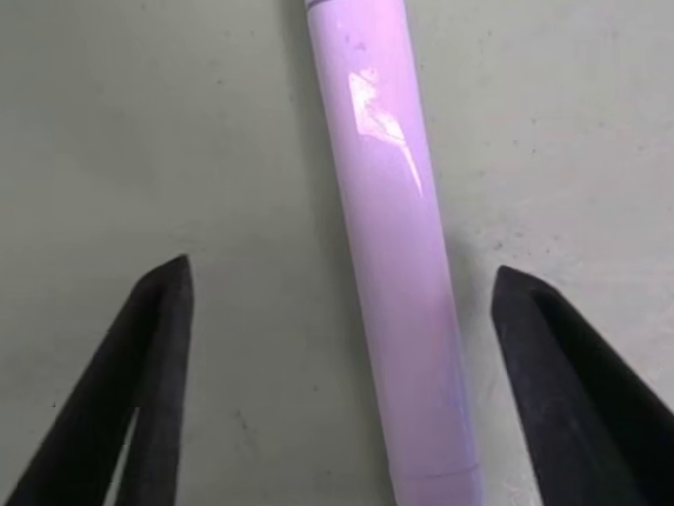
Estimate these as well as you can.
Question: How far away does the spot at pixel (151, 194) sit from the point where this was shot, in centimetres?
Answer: Roughly 14 cm.

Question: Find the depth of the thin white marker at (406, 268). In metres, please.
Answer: The thin white marker at (406, 268) sits about 0.13 m away.

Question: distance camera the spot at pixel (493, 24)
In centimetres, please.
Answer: It's roughly 14 cm from the lens.

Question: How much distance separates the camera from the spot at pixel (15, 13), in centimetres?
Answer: That's 14 cm.

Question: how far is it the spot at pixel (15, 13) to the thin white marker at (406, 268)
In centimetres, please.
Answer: roughly 8 cm

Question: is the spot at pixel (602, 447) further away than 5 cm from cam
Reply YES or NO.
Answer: YES

